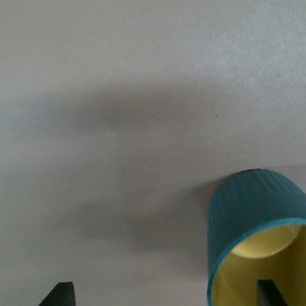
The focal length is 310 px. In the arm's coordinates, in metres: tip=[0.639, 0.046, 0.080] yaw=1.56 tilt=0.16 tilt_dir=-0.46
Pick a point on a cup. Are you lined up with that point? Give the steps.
Cup: pixel (274, 212)
Spot straight below the gripper: (179, 222)
Error right in the picture: about 0.055 m
Error up in the picture: about 0.040 m
Picture right, in the arm's axes = (cos(yaw), sin(yaw)) = (cos(1.56), sin(1.56)) = (0.011, 1.000)
Picture up, in the arm's axes = (-sin(yaw), cos(yaw)) = (-1.000, 0.011)
Move = error right * picture right + error up * picture up = 0.055 * (0.011, 1.000) + 0.040 * (-1.000, 0.011) = (-0.039, 0.055) m
Target = tip + move = (0.639, 0.046) + (-0.039, 0.055) = (0.600, 0.101) m
Length of the move = sqrt((-0.039)^2 + 0.055^2) = 0.067 m
Lined up (within 0.02 m)? 0.067 >= 0.02, so no
